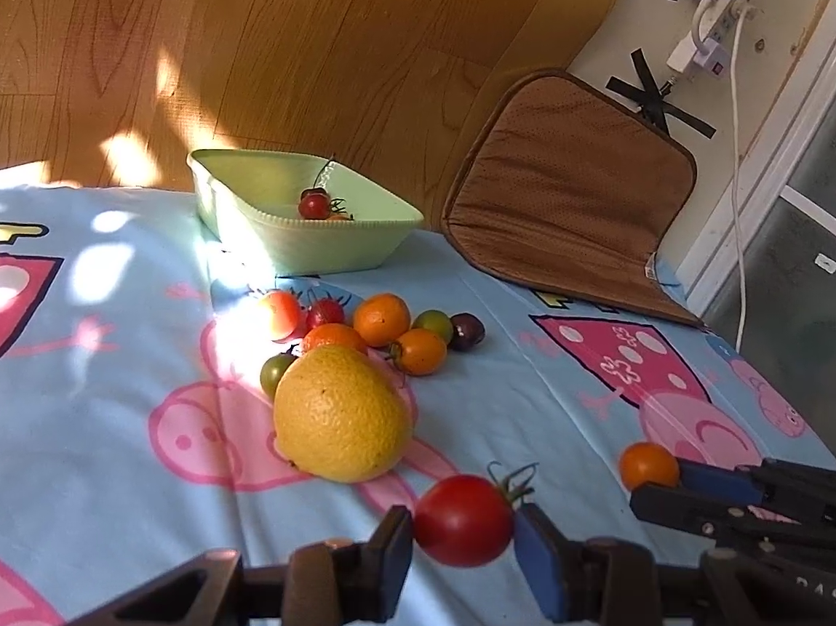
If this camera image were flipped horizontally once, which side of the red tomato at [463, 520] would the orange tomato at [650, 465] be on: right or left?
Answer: left
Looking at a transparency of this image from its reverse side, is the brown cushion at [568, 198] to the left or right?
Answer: left
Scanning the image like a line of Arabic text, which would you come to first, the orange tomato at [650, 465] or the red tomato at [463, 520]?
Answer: the orange tomato
